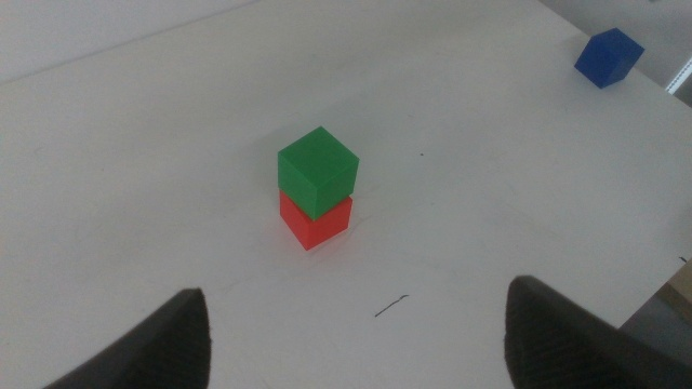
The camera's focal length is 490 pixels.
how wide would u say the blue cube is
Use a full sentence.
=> The width across the blue cube works out to 2.6 inches.
